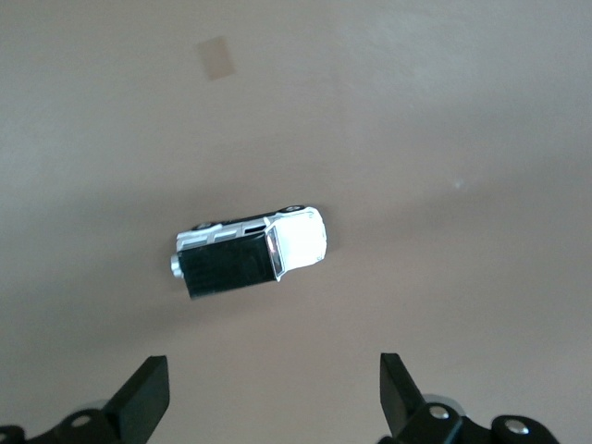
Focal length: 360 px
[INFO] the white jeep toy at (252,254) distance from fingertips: 13.1 cm
